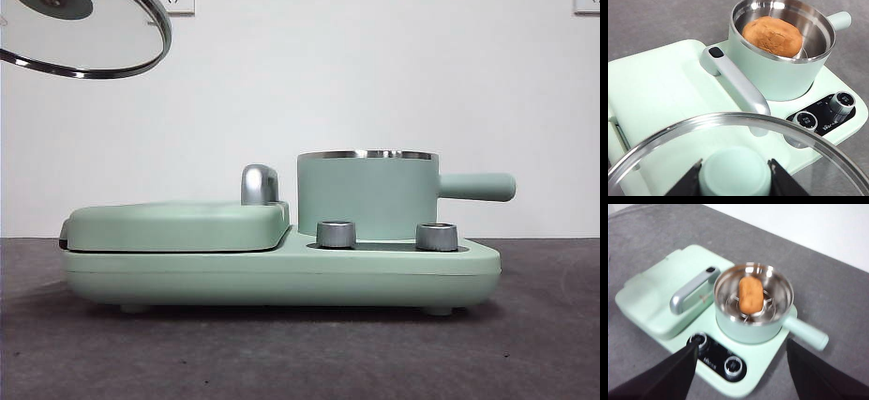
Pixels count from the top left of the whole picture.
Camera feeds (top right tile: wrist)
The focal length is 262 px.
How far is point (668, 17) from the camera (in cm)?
58.9
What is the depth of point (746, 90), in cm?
32.0
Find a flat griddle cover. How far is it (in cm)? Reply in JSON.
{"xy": [661, 87], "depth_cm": 35.1}
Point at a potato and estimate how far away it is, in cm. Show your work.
Position in the image: (772, 35)
Edge pixels: (744, 26), (802, 45)
Span in pixels = sqrt((802 - 744)^2 + (45 - 26)^2) = 61 px
True span ≈ 9.1 cm
Depth = focal length * true span / span in pixels = 262 * 9.1 / 61 = 39.1 cm
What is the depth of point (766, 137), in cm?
19.4
